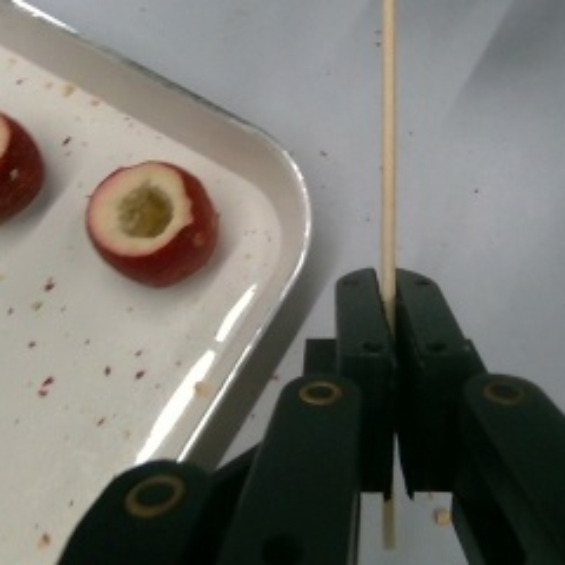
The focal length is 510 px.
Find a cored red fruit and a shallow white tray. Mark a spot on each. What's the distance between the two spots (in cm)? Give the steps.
Cored red fruit: pixel (151, 220), depth ≈ 12.6 cm
Shallow white tray: pixel (31, 373), depth ≈ 13.2 cm
Difference across the image ≈ 5.1 cm
Depth difference = 13.2 − 12.6 = 0.6 cm
Straight-line distance = √(difference across the image² + depth difference²) = √(5.1² + 0.6²) = 5.1 cm
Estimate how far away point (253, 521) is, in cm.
5.0
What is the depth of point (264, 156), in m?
0.134
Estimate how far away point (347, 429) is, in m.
0.062
